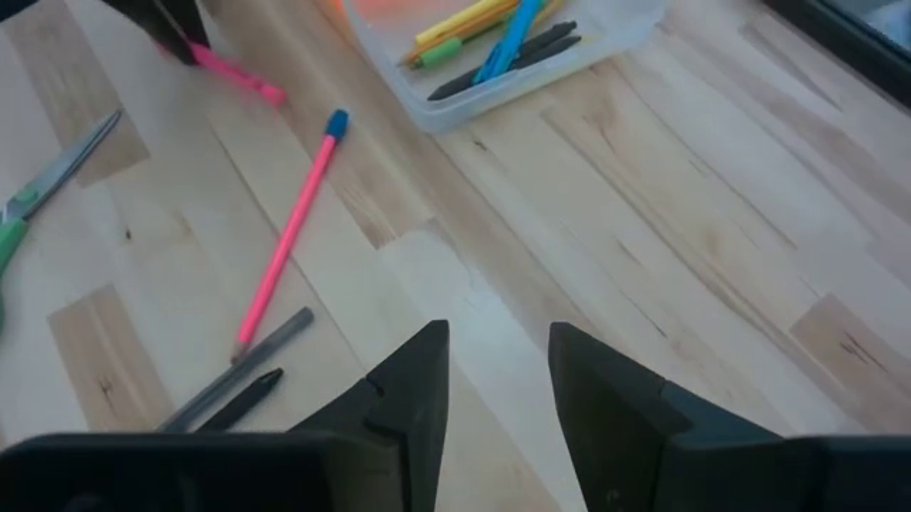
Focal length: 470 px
If a flashlight at the blue pen at column 504, row 51 were aimed straight at the black pen at column 254, row 393, which way across the photo would its beam point, left or right?

Left

Trimming the picture from its right side, which would disappear sooner: the grey pen at column 276, row 340 or the scissors at column 30, row 198?

The grey pen

From the camera's view, does the pink pen at column 336, row 127 add to the count of things on the gripper's left side?

Yes

Measuring horizontal pixel position from the image's left edge, is the black pen at column 254, row 393 nearer to that edge than the blue pen at column 504, row 51?

Yes

Suppose the robot spins its wrist half a turn around the camera's viewing axis. Would the pink pen at column 336, row 127 then appear left or right of the scissors at column 30, row 198?

Left

